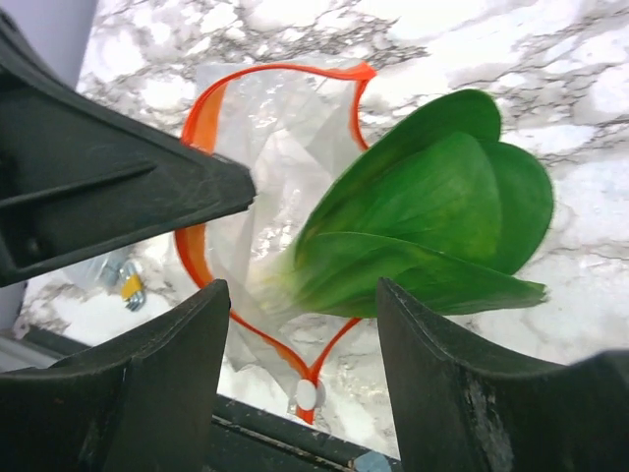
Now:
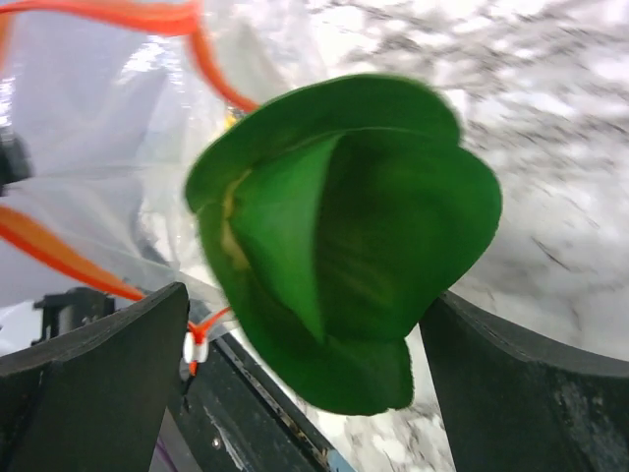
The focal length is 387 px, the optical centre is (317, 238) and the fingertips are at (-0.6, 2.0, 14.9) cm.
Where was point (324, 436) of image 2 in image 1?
[354, 443]
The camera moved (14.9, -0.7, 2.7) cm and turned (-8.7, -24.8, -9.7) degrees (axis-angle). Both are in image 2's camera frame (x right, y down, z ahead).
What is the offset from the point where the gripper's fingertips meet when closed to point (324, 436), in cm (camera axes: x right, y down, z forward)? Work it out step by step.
Match in image 1: (354, 443)
Lens distortion: small
With the camera's turn undone = (354, 443) rotated by (8.7, 24.8, 9.7) degrees = (497, 410)
Parallax in x = 497 - 324 = 173 px
Pixels from centre = 497 - 317 = 180 px
Depth = (focal length * move right - pixels from centre * move ahead) / parallax = (387 * 14.9 - 180 * 2.7) / 173 = (5766.3 - 486) / 173 = 5280.3 / 173 = 30.5 cm
Right of the camera = (x - centre x) * depth / focal length = (324 - 317) * 30.5 / 387 = 0.6 cm
Down from the camera = (y - centre y) * depth / focal length = (436 - 238) * 30.5 / 387 = 15.6 cm
Offset = (right, down, depth) - fingertips = (0.6, 15.6, 30.5) - (-0.6, 2.0, 14.9) = (1.2, 13.6, 15.6) cm
Between the fingers? no
